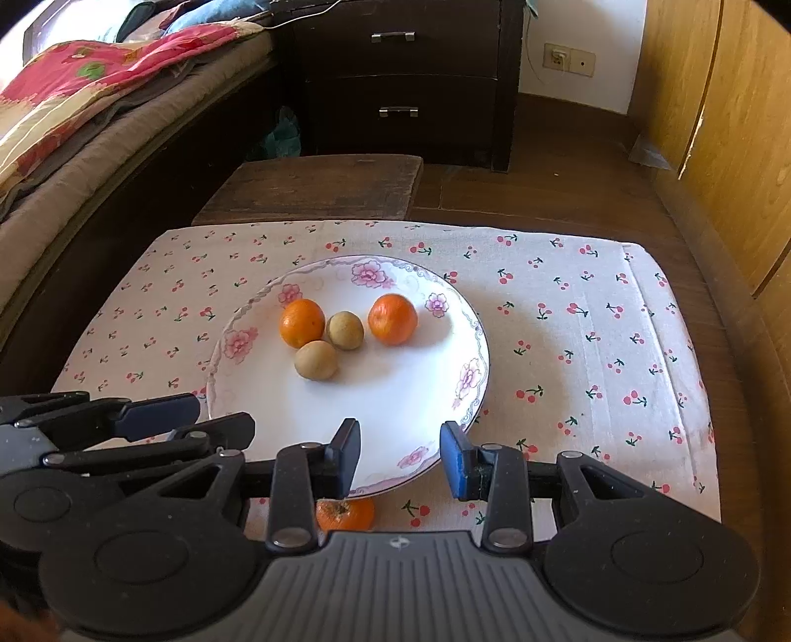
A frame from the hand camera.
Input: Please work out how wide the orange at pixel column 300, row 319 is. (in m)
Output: 0.034 m.
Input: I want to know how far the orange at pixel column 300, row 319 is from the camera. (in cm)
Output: 24.9 cm.
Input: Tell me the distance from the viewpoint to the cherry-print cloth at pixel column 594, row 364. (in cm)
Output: 24.4 cm.
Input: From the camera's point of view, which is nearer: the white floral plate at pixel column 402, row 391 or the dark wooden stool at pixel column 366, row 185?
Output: The white floral plate.
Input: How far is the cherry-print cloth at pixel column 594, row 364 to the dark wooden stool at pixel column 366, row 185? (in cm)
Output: 31.4 cm.
